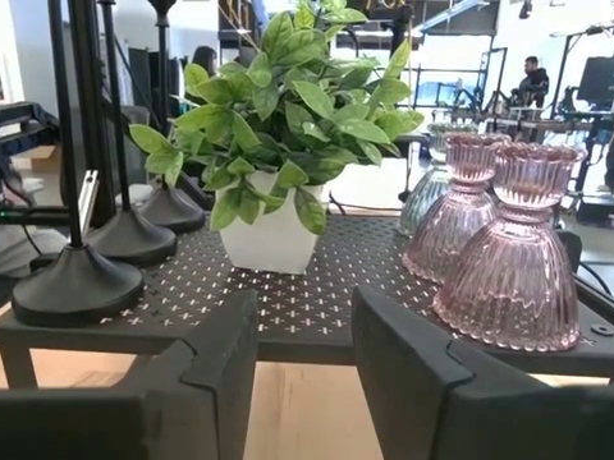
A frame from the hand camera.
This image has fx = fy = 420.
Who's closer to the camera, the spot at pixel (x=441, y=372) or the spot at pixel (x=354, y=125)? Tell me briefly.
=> the spot at pixel (x=441, y=372)
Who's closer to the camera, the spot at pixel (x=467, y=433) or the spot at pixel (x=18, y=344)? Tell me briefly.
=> the spot at pixel (x=467, y=433)
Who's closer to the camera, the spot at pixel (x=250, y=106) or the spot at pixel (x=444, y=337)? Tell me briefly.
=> the spot at pixel (x=444, y=337)
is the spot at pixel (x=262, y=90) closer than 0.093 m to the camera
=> Nope
